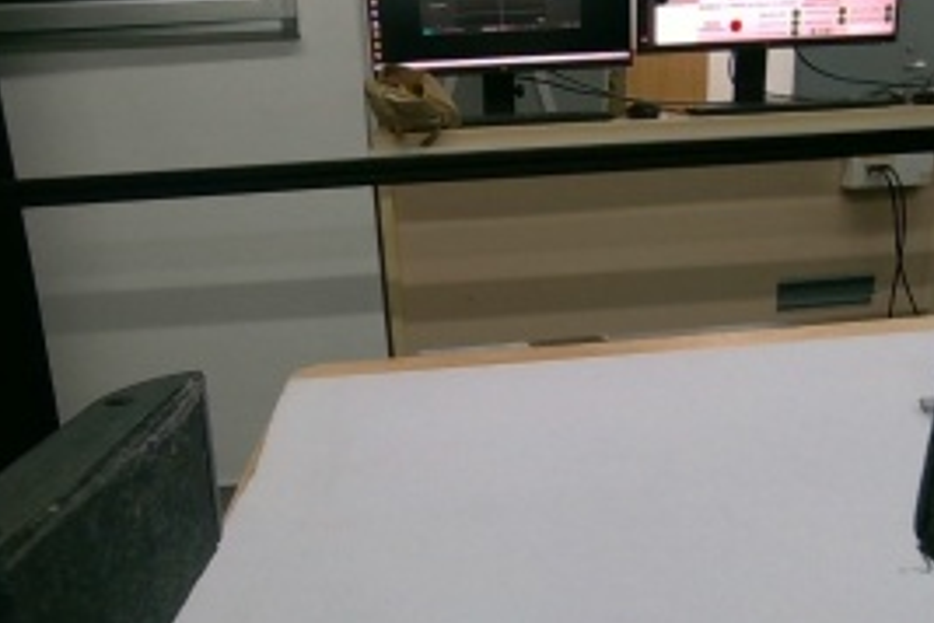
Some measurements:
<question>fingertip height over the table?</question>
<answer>I'd estimate 0.10 m.</answer>
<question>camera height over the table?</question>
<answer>The camera is at 0.14 m.</answer>
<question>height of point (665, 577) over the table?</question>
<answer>It's 0.00 m up.</answer>
